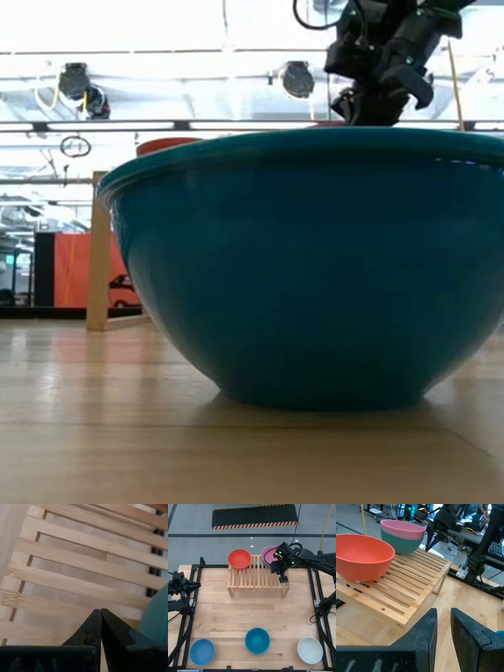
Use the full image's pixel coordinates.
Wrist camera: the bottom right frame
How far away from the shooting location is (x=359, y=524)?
363.0 centimetres

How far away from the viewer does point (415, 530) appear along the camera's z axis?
0.549 meters

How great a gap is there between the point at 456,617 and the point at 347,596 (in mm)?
295

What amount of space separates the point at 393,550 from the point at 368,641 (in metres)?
0.259

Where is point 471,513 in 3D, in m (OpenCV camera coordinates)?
(0.453, -0.659, 1.306)

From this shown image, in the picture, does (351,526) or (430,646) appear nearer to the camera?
(430,646)

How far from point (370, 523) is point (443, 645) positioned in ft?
13.510

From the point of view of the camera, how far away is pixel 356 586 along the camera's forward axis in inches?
13.68

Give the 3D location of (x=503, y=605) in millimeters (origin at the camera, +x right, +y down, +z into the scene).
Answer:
(405, 85, 701)

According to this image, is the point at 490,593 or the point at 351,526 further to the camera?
the point at 351,526

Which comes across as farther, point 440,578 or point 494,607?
point 494,607

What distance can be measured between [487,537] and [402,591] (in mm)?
537

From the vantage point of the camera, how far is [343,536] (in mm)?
377

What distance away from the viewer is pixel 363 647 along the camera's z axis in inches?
1.39

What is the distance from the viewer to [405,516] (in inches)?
195.17

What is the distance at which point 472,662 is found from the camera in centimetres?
6.4

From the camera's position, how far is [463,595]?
2.416 feet
